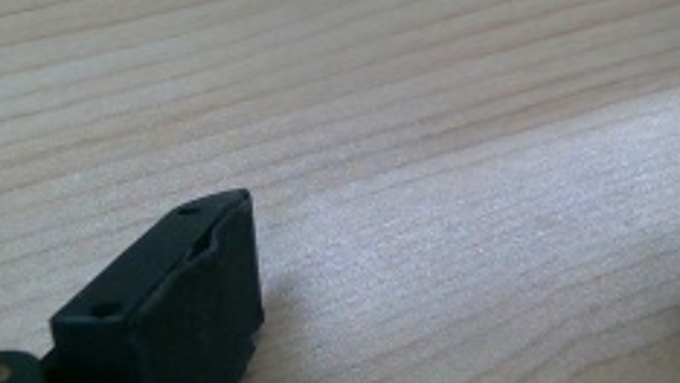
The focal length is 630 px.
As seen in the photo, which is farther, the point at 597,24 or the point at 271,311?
the point at 597,24

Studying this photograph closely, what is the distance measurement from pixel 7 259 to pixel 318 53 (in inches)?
2.67

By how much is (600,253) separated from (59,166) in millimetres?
100

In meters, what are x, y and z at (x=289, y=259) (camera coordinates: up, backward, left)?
(-0.012, -0.111, 0.008)

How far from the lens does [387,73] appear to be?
0.419 feet

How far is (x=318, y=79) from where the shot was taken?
0.129 meters

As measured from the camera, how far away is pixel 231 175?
4.73 inches

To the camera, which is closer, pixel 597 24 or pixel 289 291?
pixel 289 291

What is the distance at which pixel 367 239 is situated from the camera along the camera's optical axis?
0.111m

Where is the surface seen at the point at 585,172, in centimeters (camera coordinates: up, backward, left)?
(0.4, -11.2, -4.5)

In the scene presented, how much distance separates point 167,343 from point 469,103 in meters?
0.077

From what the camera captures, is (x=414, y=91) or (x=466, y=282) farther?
(x=414, y=91)

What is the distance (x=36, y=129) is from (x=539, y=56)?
0.100 meters

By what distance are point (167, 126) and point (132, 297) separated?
6.6cm

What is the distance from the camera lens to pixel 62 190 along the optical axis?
4.83 inches

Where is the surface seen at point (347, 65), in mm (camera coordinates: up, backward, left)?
(26, -130, -2)

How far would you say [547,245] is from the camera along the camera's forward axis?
0.347 feet

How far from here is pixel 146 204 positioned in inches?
4.70

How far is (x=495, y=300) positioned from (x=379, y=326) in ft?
0.065

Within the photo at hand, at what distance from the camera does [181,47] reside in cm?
13.7

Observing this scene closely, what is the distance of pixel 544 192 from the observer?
0.111 m
